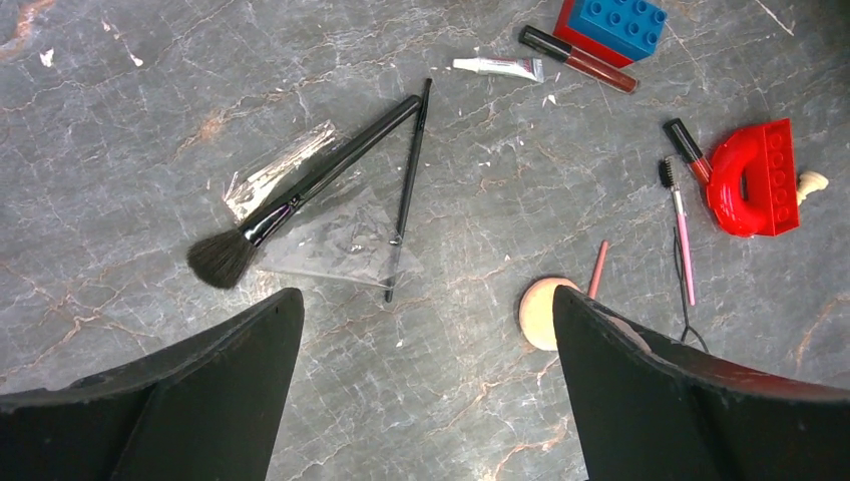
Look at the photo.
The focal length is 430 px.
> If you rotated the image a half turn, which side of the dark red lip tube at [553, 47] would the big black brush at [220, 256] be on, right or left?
right
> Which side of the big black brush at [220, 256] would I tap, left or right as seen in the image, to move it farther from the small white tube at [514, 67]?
right
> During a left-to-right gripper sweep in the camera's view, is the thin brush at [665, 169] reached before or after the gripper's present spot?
after
